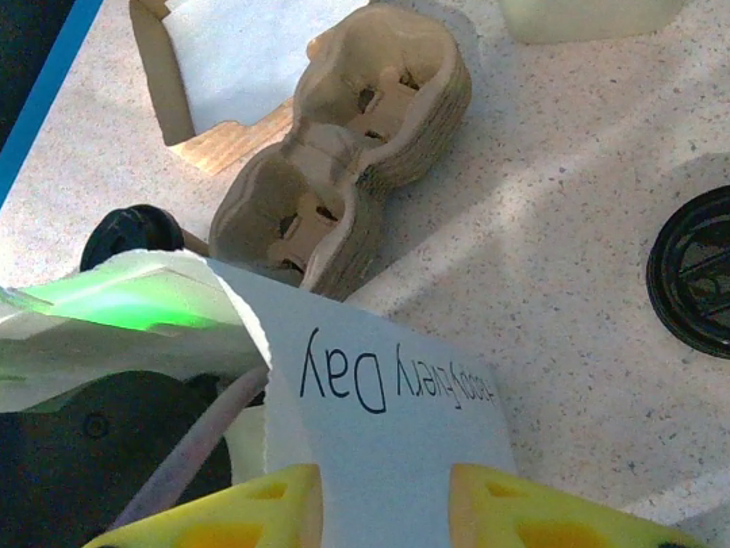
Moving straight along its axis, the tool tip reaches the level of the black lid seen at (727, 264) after 19 centimeters.
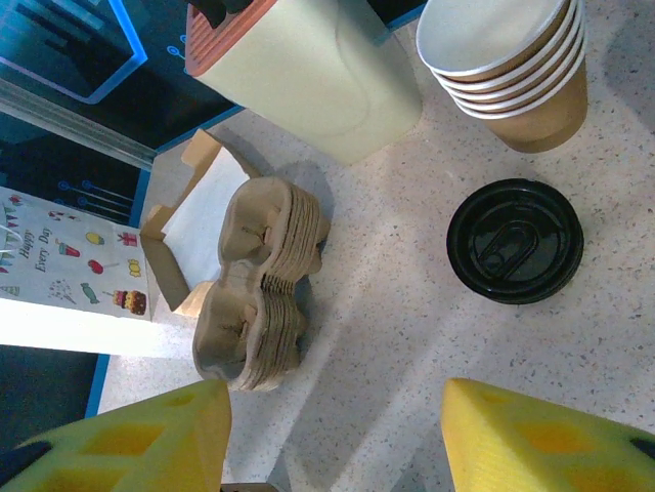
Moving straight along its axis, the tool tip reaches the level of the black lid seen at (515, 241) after 20 centimeters.
